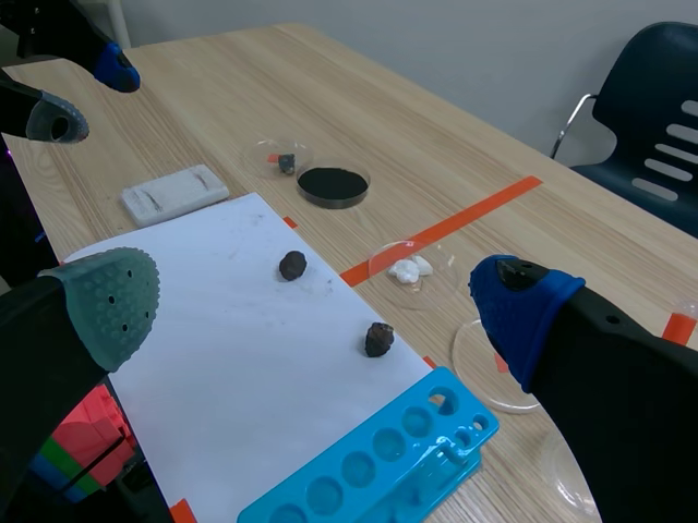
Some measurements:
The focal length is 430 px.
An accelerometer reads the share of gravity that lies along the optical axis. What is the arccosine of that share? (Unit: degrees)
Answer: Approximately 44°.
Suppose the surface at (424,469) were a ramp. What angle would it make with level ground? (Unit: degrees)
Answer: Approximately 71°.
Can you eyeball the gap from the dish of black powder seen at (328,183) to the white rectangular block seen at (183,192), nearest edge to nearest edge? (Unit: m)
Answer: Approximately 0.08 m.
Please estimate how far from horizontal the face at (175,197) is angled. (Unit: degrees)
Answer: Approximately 3°.
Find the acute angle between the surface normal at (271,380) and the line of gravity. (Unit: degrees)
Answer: Approximately 0°.
